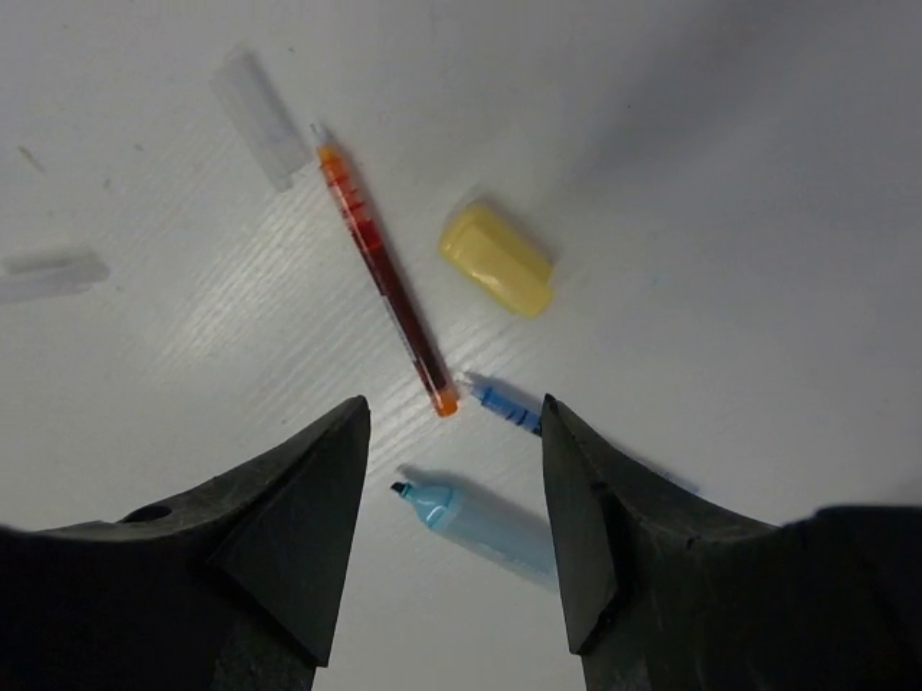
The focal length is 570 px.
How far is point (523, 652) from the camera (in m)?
0.307
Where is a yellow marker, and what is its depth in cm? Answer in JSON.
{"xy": [479, 244], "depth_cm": 20.2}
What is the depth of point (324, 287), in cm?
22.7
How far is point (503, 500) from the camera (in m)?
0.265
